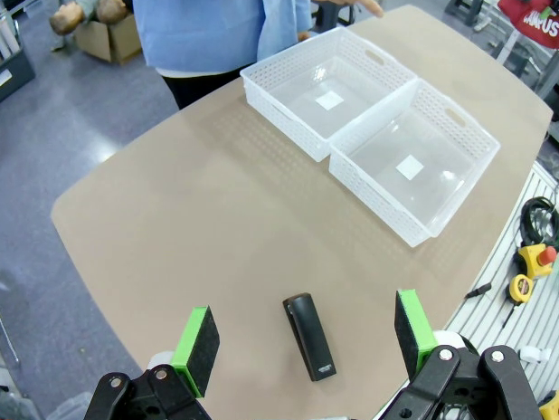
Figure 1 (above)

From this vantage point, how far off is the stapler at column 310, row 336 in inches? 15.4 inches.
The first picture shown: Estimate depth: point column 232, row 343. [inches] 16.4 inches.
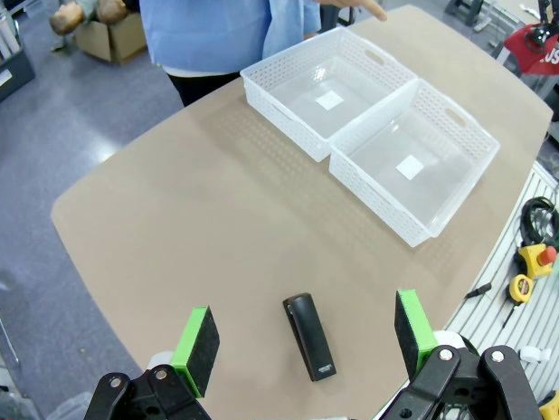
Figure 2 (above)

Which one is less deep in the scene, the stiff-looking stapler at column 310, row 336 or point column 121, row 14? The stiff-looking stapler at column 310, row 336.
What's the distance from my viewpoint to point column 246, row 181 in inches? 21.0 inches.
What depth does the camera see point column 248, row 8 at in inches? 23.3 inches.
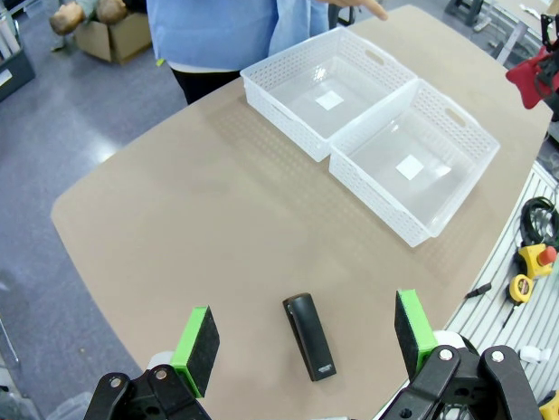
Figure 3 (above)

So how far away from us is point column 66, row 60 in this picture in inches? 79.9 inches.
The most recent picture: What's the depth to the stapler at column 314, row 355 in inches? 15.0 inches.
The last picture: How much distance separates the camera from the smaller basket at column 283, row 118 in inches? 21.5 inches.
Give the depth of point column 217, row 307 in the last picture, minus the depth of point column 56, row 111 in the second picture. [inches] -52.6 inches.
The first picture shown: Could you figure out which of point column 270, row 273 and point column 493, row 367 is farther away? Point column 270, row 273.
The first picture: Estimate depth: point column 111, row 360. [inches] 44.5 inches.
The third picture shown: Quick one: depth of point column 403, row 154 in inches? 23.0 inches.
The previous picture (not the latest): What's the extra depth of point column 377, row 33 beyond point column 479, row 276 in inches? 6.0 inches.
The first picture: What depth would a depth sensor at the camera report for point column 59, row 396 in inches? 40.1 inches.
